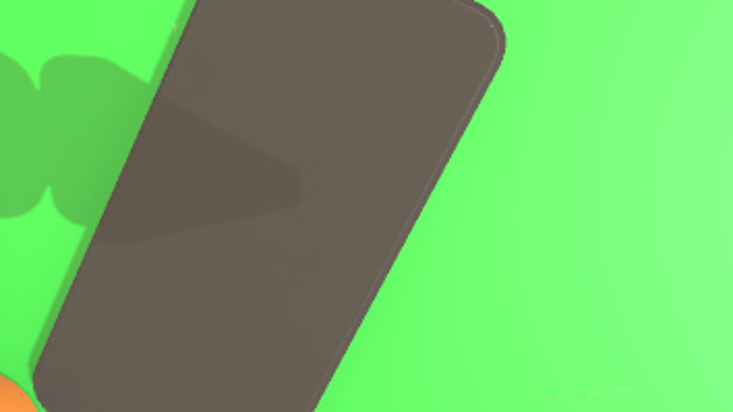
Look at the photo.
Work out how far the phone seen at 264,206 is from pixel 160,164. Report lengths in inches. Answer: about 1.1 inches
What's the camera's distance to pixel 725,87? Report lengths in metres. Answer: about 0.218 metres
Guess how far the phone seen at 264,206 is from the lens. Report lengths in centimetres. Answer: about 23.1 centimetres
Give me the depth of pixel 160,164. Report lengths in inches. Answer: about 9.2 inches
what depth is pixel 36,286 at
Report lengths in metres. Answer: about 0.254 metres
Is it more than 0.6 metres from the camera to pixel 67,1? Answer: no
